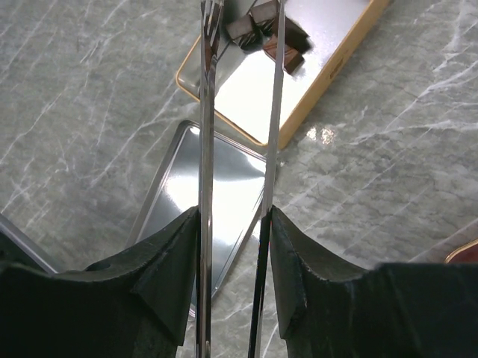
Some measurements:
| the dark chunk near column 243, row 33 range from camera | 28 cm. |
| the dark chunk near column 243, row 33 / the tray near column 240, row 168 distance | 13 cm. |
